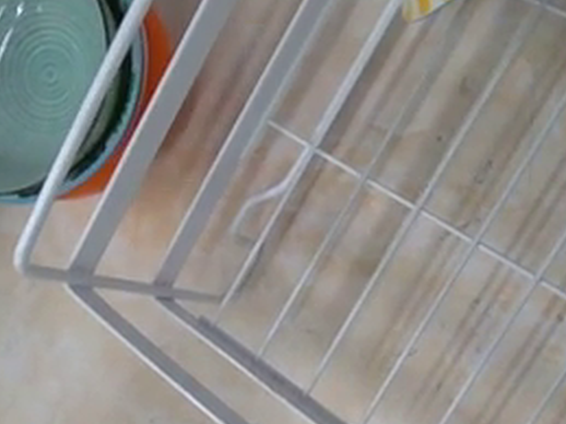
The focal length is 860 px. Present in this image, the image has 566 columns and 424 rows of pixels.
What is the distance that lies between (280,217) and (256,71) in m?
0.073

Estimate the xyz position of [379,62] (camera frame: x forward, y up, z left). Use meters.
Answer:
(0.393, 0.065, -0.043)

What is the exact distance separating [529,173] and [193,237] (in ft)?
0.469

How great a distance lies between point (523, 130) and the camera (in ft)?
1.166

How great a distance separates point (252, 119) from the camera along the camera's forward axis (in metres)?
0.412

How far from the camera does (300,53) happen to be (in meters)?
0.404

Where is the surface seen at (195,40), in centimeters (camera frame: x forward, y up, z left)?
(30.9, 5.9, 3.1)

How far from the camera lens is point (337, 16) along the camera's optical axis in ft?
1.337

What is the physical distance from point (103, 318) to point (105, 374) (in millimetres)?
143

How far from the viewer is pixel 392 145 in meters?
0.383

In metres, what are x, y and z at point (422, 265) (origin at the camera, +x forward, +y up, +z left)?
(0.366, -0.023, -0.060)

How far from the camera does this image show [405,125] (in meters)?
0.382

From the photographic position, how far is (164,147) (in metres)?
0.445

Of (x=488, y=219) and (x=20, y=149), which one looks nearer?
(x=488, y=219)

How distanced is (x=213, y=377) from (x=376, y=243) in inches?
4.11

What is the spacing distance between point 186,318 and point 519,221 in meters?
0.142

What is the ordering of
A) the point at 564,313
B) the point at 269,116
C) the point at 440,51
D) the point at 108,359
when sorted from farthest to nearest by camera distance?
the point at 108,359 → the point at 269,116 → the point at 440,51 → the point at 564,313

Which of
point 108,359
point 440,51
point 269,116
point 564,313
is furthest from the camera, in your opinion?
point 108,359

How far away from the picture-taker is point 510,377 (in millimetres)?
340

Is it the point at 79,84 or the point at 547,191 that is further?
the point at 79,84

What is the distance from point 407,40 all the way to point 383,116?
35mm

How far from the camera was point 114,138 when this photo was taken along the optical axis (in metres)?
0.369

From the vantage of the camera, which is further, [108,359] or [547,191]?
[108,359]
